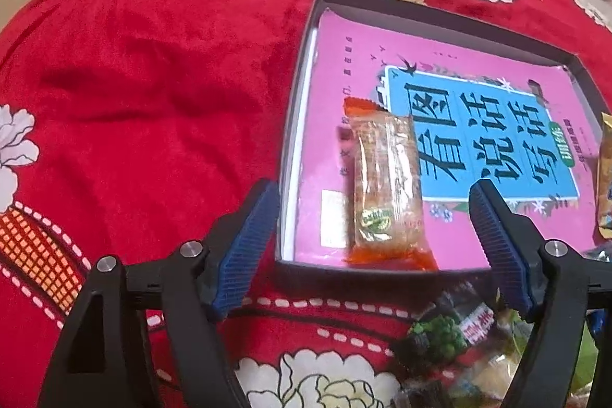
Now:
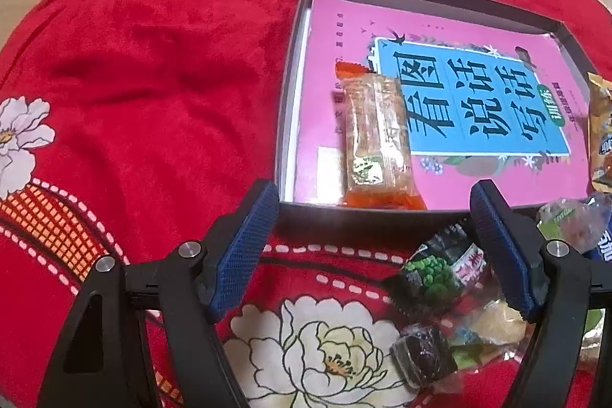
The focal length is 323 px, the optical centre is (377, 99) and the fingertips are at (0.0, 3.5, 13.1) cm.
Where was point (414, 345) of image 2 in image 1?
[417, 401]
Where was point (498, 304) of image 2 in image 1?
[503, 360]
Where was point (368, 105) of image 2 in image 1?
[379, 150]
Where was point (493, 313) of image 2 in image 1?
[497, 369]
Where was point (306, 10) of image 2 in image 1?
[313, 30]
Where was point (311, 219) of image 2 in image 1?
[314, 276]
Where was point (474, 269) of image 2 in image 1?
[482, 328]
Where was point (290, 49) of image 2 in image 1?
[295, 77]
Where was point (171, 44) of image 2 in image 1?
[166, 62]
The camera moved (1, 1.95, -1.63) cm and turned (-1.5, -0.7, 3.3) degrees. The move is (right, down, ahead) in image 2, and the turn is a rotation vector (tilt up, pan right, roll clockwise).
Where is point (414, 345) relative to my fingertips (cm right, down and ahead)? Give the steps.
Same point in image 1: (417, 401)
Lens distortion: too large to triangulate
Estimated depth ~ 11.7 cm
Right of the camera ~ 1.7 cm
Down from the camera ~ 11.4 cm
Offset = (right, down, depth) - fingertips = (1.7, 11.4, 11.7) - (0.0, 3.5, 13.1) = (1.7, 7.9, -1.4) cm
Is that point where the fingertips would close? no
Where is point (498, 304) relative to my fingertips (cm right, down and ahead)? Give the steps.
Same point in image 1: (503, 360)
Lens distortion: too large to triangulate
Estimated depth ~ 13.1 cm
Right of the camera ~ 6.1 cm
Down from the camera ~ 10.4 cm
Offset = (right, down, depth) - fingertips = (6.1, 10.4, 13.1) - (0.0, 3.5, 13.1) = (6.1, 6.9, 0.0) cm
Is that point where the fingertips would close? no
